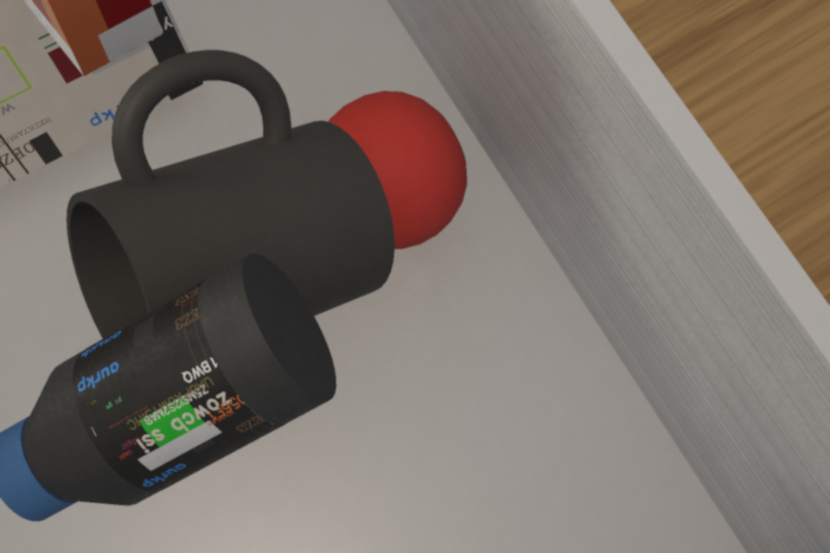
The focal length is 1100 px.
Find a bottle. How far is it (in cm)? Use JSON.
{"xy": [169, 394], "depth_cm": 29.9}
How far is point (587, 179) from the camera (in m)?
0.38
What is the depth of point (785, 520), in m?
0.37
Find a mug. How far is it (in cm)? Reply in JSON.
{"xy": [228, 205], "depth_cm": 35.5}
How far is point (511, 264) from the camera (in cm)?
46.6
